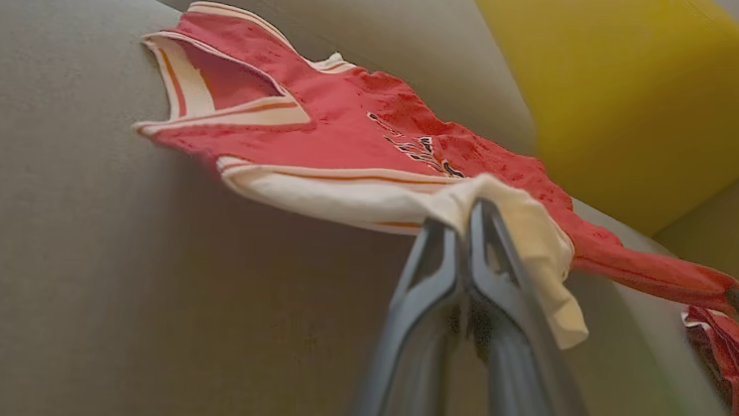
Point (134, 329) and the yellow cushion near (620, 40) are 798 mm apart.
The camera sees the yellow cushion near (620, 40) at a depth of 737 mm.
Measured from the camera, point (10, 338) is 196 mm away.
